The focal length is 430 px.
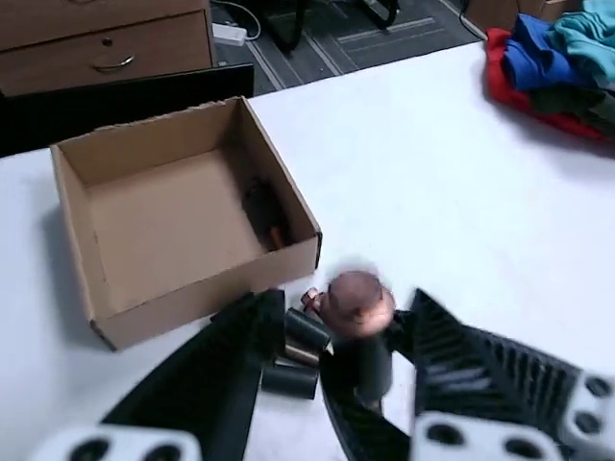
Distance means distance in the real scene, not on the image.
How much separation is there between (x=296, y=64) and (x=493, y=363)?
171.4 cm

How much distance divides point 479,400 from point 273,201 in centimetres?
26.3

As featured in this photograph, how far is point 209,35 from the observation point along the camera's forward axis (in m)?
1.137

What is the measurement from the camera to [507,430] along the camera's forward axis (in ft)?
0.241

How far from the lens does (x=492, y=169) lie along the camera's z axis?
396 millimetres

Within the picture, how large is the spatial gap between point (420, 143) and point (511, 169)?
8.5 cm

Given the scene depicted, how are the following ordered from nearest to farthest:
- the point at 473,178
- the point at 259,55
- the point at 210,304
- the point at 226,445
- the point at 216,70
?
the point at 226,445 < the point at 210,304 < the point at 473,178 < the point at 216,70 < the point at 259,55

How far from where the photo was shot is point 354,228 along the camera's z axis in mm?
353

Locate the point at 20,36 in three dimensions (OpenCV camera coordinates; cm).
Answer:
(-62.3, -42.1, 93.6)

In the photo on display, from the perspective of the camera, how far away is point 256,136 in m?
0.353

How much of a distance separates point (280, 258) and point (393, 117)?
21.9cm

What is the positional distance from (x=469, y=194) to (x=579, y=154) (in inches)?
5.04

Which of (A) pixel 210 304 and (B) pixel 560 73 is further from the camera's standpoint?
(B) pixel 560 73

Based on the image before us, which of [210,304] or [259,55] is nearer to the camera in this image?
[210,304]

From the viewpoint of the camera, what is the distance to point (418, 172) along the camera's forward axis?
1.280ft

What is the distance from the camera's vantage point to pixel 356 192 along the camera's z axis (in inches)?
14.76

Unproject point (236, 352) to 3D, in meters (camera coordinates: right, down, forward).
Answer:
(-0.017, 0.029, 0.102)

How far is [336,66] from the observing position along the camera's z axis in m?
1.690

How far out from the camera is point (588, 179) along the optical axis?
393mm

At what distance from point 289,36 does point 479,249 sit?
1656mm

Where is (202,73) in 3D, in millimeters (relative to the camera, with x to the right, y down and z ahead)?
(-238, -353, 979)

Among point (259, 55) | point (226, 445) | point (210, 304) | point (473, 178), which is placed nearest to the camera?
point (226, 445)

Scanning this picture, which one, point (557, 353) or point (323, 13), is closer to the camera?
point (557, 353)
